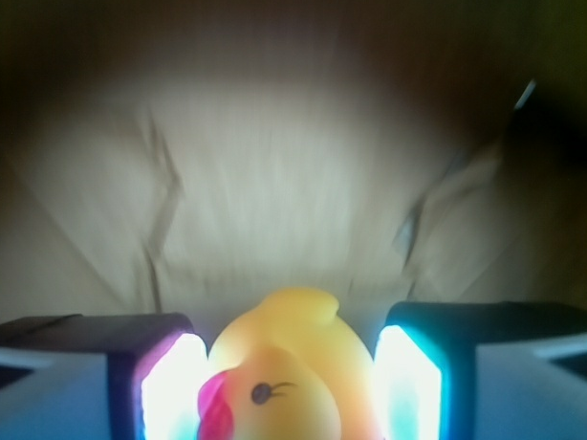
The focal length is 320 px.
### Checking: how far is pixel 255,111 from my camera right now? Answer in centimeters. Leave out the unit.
12.7

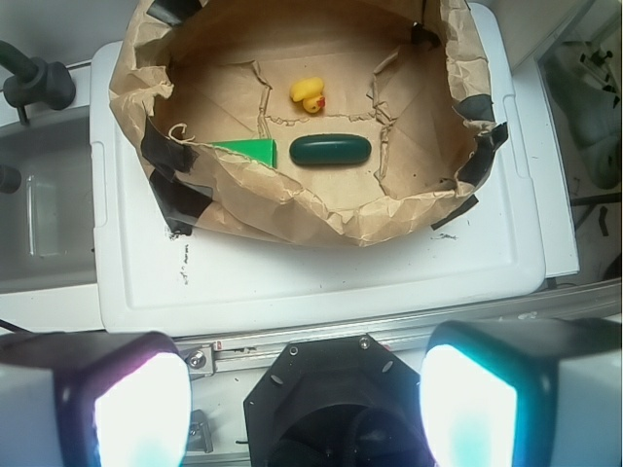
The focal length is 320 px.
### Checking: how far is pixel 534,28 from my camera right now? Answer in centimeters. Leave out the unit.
25.4

